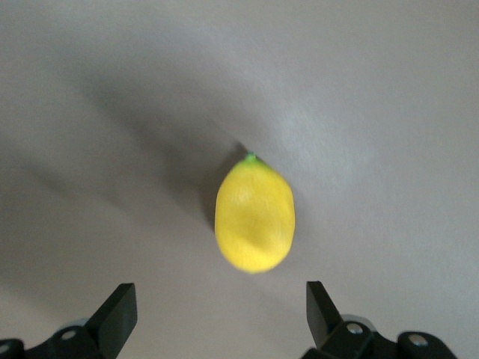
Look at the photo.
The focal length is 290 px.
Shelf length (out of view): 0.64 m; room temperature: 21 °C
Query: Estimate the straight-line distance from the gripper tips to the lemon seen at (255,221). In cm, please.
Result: roughly 5.0 cm
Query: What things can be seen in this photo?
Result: A yellow lemon with a green tip on a plain grey surface, and two black gripper fingers.
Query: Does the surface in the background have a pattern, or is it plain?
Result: It is plain
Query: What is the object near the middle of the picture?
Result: A yellow lemon
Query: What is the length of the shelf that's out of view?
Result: 0.64 m
